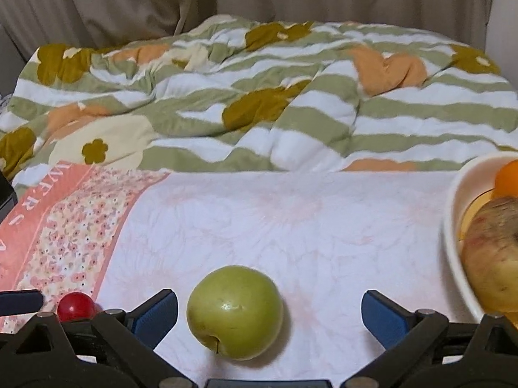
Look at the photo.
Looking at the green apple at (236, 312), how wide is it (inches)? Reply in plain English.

To grasp the green apple at (236, 312), the gripper must open about 2.1 in.

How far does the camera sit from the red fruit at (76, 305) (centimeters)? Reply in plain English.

In camera coordinates, the red fruit at (76, 305) has a depth of 19.5 cm.

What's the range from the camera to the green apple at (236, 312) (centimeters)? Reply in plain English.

Measured from the camera, the green apple at (236, 312) is 16.1 cm away.

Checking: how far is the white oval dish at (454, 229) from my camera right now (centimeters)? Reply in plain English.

The white oval dish at (454, 229) appears at a camera distance of 19.1 cm.

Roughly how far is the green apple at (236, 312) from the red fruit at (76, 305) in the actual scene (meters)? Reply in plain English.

The segment joining the green apple at (236, 312) and the red fruit at (76, 305) has a length of 0.128 m.

